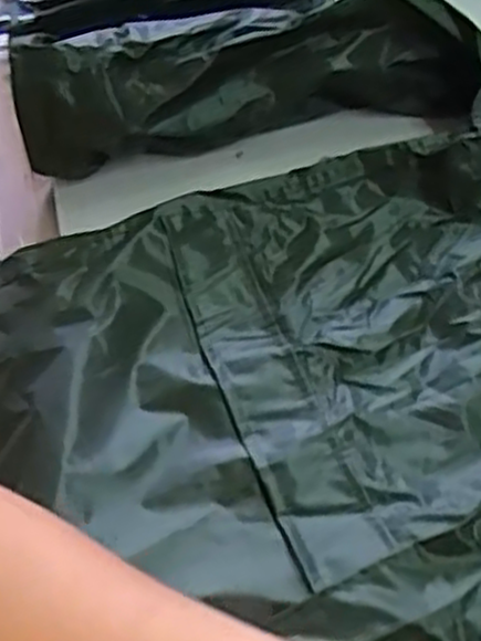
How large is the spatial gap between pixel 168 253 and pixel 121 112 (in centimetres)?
12.0

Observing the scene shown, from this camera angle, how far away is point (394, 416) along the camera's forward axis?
567mm

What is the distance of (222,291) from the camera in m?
0.637

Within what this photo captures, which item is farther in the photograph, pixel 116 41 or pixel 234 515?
pixel 116 41

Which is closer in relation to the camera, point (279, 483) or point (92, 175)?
point (279, 483)

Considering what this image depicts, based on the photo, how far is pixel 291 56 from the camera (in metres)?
0.699

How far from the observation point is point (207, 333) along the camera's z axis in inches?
24.19

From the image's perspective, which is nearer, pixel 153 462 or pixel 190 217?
pixel 153 462

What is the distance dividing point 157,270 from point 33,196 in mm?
155

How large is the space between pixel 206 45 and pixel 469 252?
0.917 feet

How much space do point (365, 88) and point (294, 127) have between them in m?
0.076

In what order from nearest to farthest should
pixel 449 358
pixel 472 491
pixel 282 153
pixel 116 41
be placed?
pixel 472 491 → pixel 449 358 → pixel 116 41 → pixel 282 153

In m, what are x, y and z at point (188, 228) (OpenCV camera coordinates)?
(-0.042, -0.074, 0.661)

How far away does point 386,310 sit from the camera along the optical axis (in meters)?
0.611

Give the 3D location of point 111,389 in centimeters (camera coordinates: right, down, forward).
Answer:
(-8.6, 4.4, 57.7)

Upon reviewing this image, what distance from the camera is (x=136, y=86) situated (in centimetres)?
66.0

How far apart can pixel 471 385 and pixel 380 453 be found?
3.12 inches

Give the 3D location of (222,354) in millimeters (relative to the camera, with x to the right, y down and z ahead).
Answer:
(-12, 22, 600)

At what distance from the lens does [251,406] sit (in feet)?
1.872

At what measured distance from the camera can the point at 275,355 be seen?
0.591 meters

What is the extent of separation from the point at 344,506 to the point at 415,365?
115 millimetres

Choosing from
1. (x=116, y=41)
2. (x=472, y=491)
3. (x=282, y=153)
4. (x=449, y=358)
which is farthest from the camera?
(x=282, y=153)

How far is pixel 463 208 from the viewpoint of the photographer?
2.193 feet
